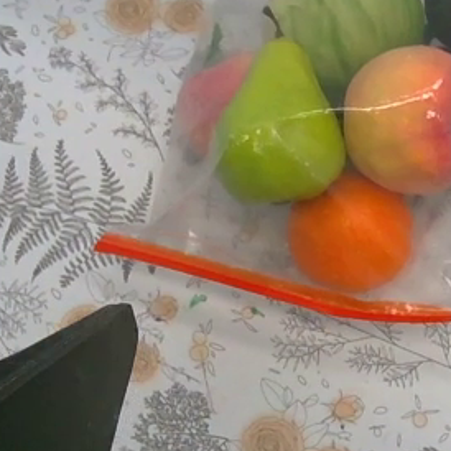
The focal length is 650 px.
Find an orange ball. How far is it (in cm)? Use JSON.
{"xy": [353, 232], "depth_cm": 36.5}
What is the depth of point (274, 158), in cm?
33.7
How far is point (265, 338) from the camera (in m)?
0.43
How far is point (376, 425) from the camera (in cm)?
41.6
